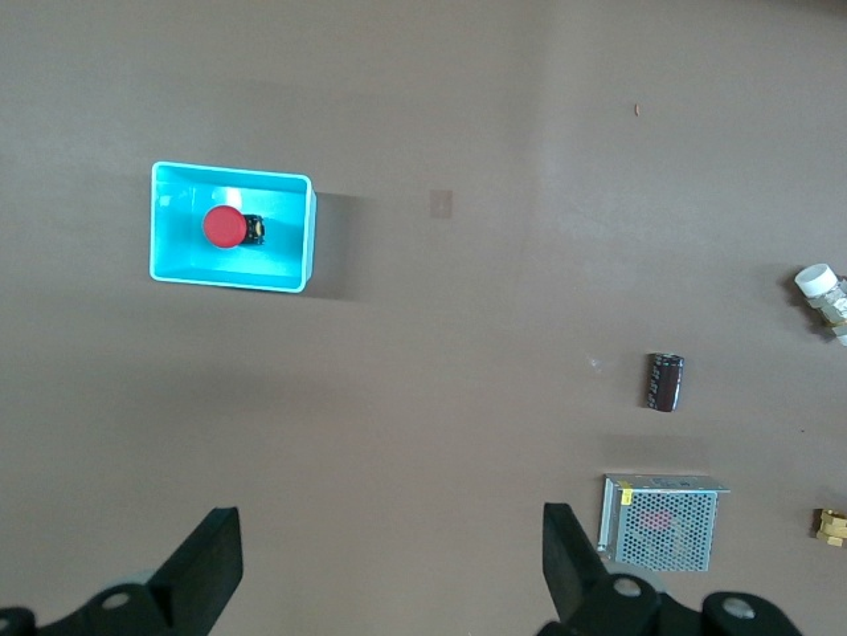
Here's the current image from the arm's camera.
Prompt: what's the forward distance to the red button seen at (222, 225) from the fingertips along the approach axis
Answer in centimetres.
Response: 31.1

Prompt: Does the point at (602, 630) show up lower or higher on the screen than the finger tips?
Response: lower

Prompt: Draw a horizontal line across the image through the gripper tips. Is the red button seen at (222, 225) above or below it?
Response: above

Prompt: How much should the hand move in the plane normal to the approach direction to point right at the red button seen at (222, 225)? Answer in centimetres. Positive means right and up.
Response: (-17.6, 12.4)

